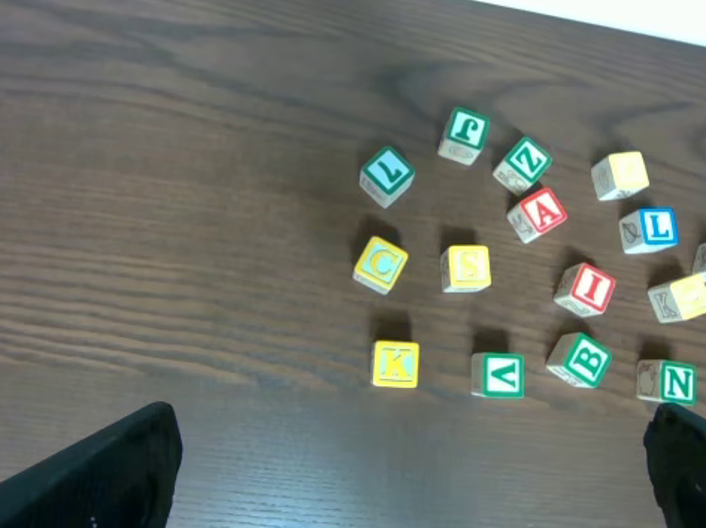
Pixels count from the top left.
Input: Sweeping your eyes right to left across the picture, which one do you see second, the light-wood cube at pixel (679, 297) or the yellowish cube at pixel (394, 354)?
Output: the yellowish cube
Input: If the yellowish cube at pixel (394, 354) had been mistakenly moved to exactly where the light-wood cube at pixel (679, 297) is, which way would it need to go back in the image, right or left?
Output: left
